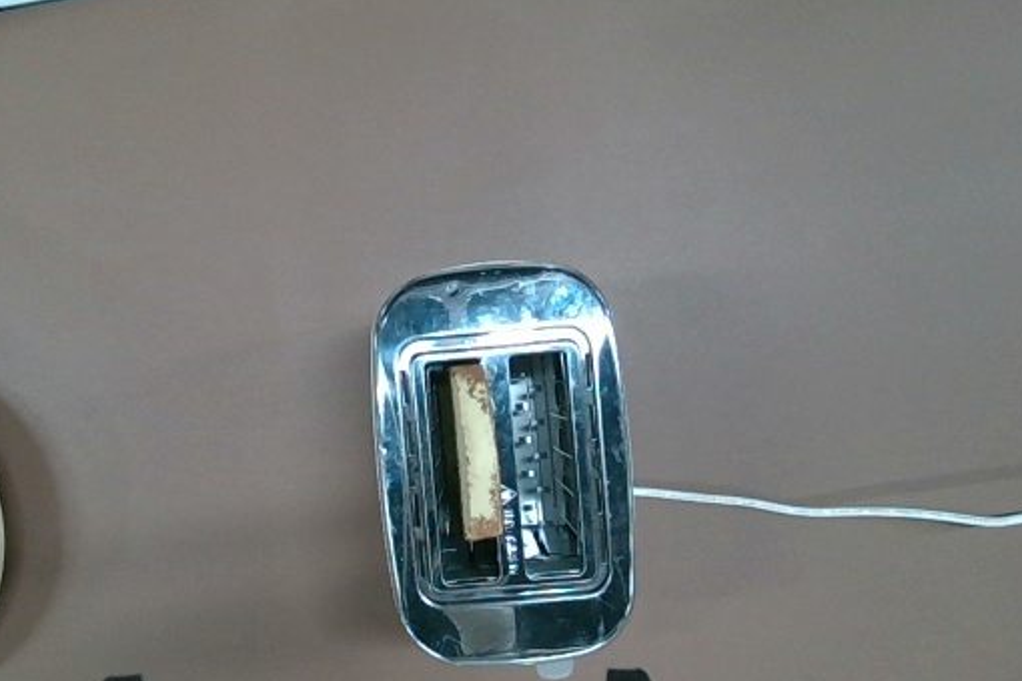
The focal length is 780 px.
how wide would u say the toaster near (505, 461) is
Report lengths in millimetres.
154 millimetres
